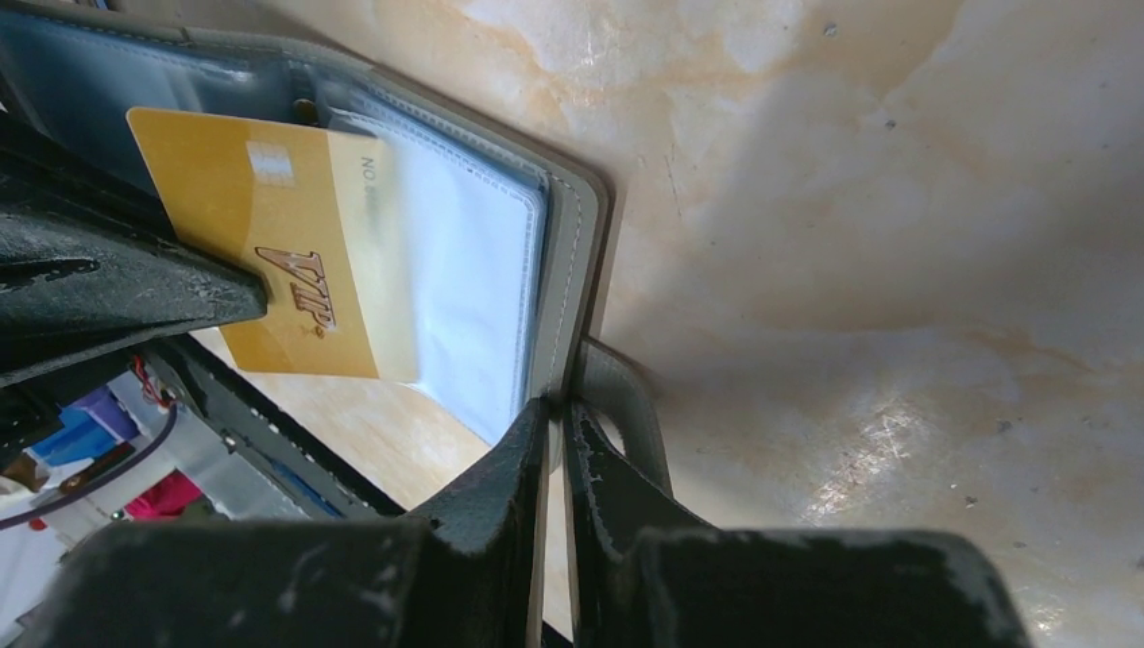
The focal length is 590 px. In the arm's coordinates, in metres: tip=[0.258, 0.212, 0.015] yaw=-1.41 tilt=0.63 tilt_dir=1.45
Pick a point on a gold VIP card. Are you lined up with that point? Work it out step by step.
Gold VIP card: at (279, 196)
Spot straight below the gripper: (563, 401)
Gap right in the picture ≈ -0.062 m
Gap up in the picture ≈ 0.050 m
Picture right, in the arm's axes = (cos(yaw), sin(yaw)) = (cos(-1.41), sin(-1.41)) = (0.160, -0.987)
Picture up, in the arm's axes = (-sin(yaw), cos(yaw)) = (0.987, 0.160)
Move = gap right · picture right + gap up · picture up = -0.062 · (0.160, -0.987) + 0.050 · (0.987, 0.160) = (0.039, 0.069) m
New position = tip + move = (0.258, 0.212) + (0.039, 0.069) = (0.297, 0.281) m
Length of the move = √(0.039² + 0.069²) = 0.079 m
Lined up (within 0.02 m)? 0.079 ≥ 0.02, so no
